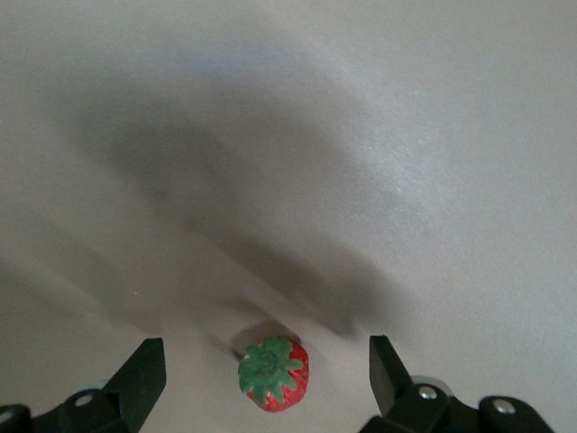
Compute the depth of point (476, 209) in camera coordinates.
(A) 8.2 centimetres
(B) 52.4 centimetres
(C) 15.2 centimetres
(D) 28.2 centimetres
C
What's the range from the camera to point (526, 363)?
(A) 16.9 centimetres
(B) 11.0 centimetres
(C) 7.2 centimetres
A
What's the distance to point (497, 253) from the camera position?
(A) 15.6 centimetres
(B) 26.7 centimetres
A
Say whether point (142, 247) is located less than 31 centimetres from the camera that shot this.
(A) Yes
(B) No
A
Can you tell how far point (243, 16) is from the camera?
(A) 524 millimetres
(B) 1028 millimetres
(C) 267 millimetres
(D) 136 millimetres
D
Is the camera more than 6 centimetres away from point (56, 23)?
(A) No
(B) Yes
B
